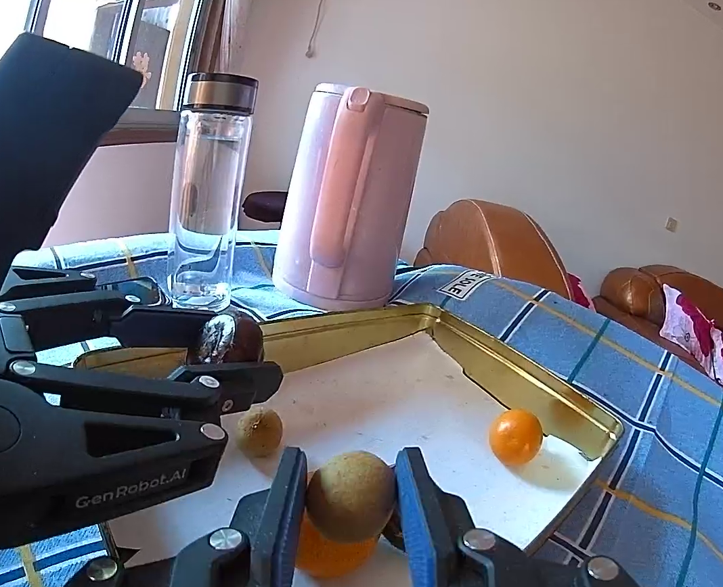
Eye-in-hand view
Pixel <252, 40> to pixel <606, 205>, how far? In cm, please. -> 239.4
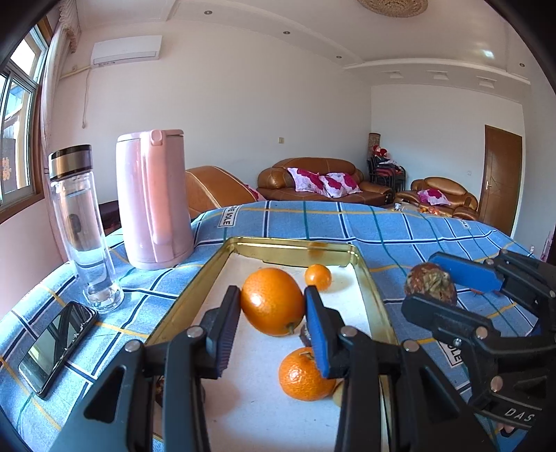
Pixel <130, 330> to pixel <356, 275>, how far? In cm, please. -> 30.6
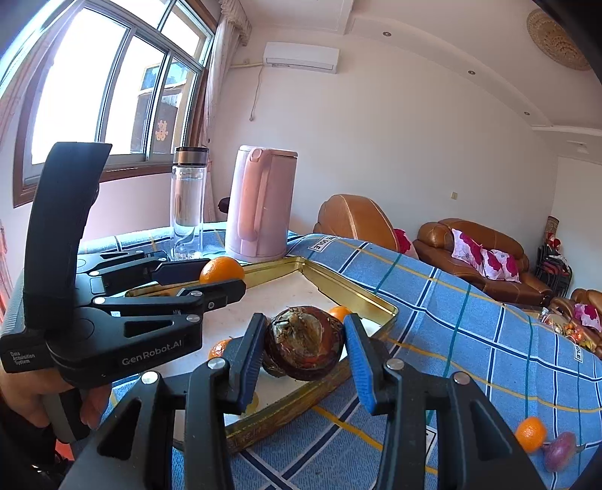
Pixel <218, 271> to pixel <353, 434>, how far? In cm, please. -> 17.9
